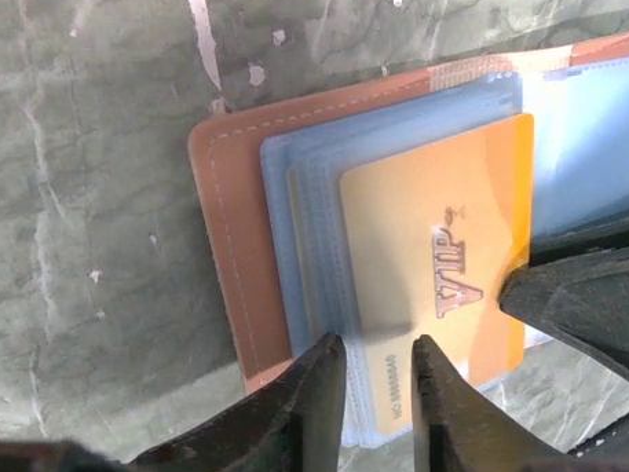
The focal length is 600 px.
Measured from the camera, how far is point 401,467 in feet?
0.669

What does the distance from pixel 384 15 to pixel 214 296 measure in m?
0.074

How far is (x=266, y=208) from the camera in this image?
13.4cm

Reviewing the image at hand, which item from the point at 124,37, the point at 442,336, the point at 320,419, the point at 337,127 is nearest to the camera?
the point at 320,419

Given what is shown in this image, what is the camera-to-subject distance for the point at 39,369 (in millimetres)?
130

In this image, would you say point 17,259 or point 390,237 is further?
point 390,237

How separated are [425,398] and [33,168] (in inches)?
3.17

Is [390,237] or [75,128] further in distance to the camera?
[390,237]

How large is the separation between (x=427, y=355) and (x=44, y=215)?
0.078m

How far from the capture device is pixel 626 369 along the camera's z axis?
0.496 feet

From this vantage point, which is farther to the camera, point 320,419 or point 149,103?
point 149,103

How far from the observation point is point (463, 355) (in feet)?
0.547

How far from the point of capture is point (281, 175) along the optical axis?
0.131 meters

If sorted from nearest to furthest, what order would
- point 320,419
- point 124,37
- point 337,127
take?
point 320,419 → point 124,37 → point 337,127

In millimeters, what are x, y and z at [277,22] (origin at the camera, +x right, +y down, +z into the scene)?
(-7, -42, 123)

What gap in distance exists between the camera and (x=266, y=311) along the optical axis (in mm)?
143

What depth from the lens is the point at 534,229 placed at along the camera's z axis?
0.163 m

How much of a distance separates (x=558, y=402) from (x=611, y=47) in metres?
0.149

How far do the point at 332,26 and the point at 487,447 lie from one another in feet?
0.301

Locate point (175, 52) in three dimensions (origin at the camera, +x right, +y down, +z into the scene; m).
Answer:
(-0.025, -0.034, 0.117)

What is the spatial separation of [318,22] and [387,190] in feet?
0.127

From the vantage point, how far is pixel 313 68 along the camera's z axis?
13.0 centimetres

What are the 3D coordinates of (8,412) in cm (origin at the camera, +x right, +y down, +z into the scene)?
(-6.3, 3.7, 13.1)
